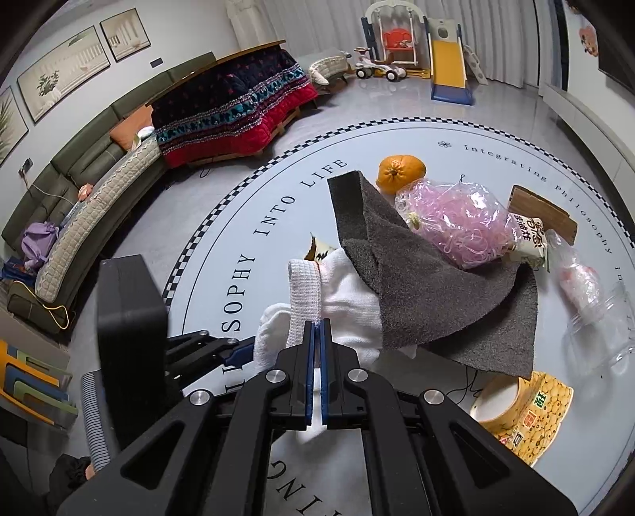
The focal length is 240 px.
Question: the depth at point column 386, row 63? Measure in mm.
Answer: 1917 mm.

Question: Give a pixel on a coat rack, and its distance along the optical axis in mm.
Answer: This photo doesn't show any coat rack.

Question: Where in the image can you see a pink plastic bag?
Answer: column 455, row 222

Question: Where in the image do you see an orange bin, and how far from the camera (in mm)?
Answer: I can't answer that: there isn't an orange bin in the photo.

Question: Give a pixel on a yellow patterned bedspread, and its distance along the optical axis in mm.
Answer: I can't find the yellow patterned bedspread in this picture.

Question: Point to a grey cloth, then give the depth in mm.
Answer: column 416, row 286, 158 mm

